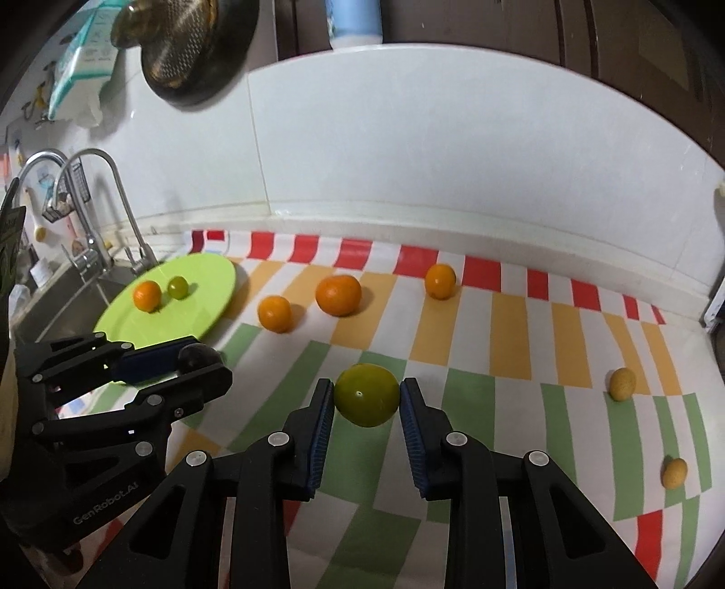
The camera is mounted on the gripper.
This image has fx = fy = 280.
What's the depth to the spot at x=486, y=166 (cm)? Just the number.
24.1

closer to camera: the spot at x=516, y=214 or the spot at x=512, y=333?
spot at x=512, y=333

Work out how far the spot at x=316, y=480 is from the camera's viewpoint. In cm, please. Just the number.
7.0

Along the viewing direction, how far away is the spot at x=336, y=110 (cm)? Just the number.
24.1

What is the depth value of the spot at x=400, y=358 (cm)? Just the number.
21.8

